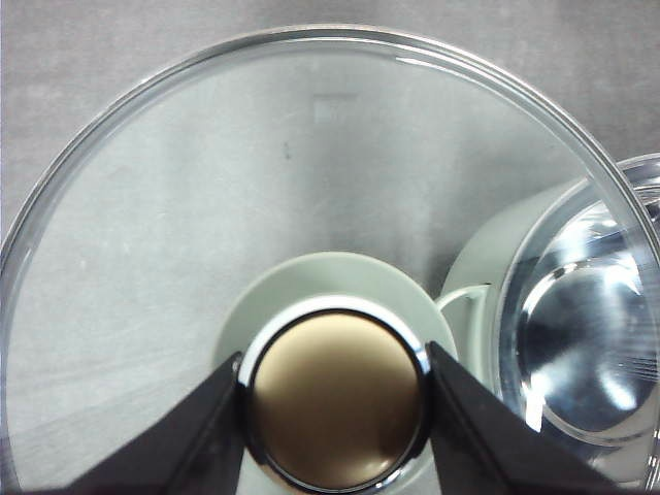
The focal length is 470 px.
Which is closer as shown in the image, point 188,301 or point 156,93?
point 156,93

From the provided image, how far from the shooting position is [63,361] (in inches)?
14.85

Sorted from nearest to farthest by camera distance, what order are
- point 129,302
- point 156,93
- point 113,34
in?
1. point 156,93
2. point 129,302
3. point 113,34

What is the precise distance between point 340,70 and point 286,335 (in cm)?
36.7

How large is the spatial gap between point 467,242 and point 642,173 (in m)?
0.15

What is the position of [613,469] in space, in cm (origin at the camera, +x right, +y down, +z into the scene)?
(20.3, 16.8, 35.3)

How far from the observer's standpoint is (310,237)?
0.40 m

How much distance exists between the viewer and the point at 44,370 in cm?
37.5

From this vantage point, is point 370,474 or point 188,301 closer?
point 370,474

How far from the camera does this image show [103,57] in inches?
16.39

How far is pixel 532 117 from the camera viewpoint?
172 millimetres

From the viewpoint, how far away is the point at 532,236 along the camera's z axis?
0.27 metres

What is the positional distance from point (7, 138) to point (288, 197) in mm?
245

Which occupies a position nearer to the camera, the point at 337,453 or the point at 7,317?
the point at 337,453

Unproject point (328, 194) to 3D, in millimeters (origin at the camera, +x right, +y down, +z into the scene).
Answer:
(-13, -46, 408)

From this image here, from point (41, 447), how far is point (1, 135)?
26.1 cm

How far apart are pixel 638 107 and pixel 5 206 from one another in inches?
22.08

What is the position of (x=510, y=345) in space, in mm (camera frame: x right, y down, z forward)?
(93, 55, 261)

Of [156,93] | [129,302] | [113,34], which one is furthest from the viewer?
[113,34]

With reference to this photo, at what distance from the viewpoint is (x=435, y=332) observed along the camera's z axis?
0.14 m

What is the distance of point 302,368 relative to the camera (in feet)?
0.35

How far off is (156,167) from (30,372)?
0.632 feet

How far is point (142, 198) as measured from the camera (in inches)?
15.75
